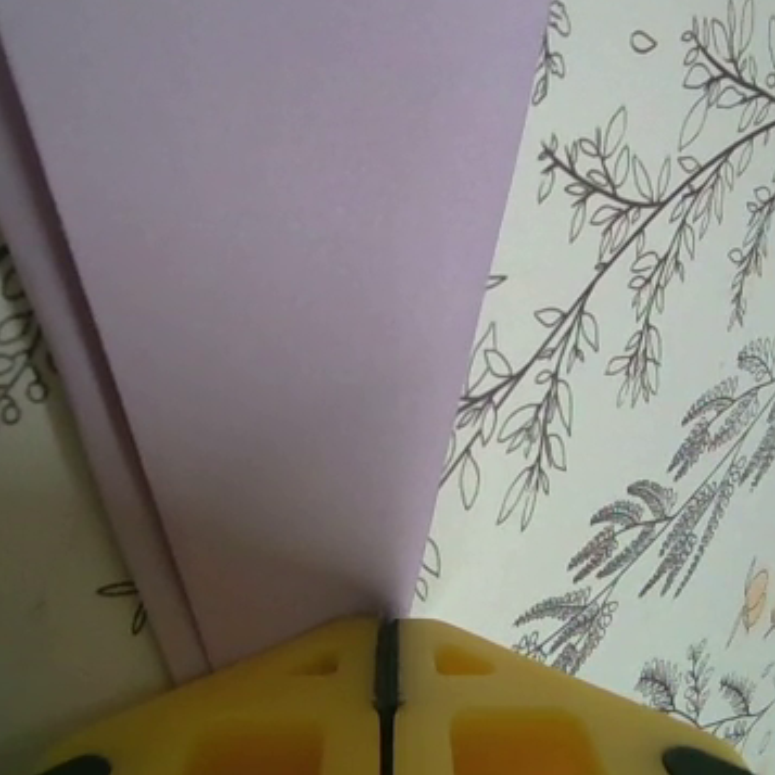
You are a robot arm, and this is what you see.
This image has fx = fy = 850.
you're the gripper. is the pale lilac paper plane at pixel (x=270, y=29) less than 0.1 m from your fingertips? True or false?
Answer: true
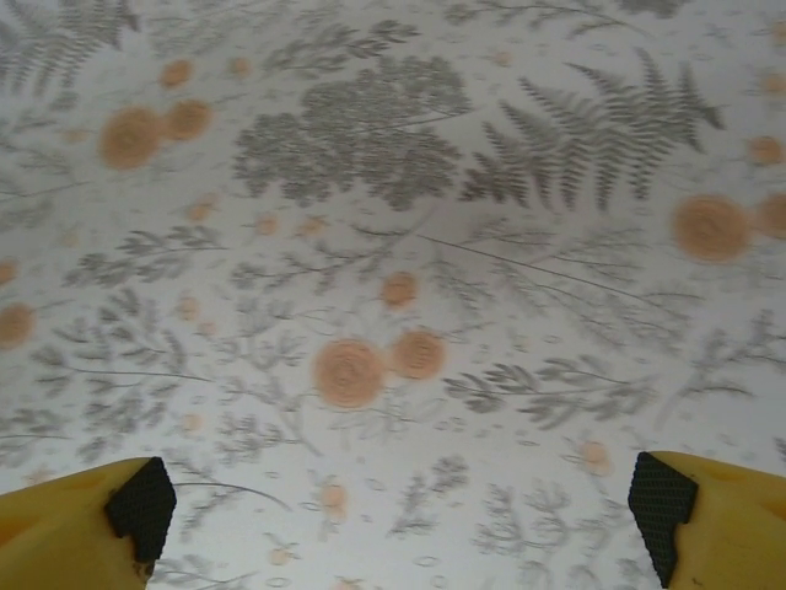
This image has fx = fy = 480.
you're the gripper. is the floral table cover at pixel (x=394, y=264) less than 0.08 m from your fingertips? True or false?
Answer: false
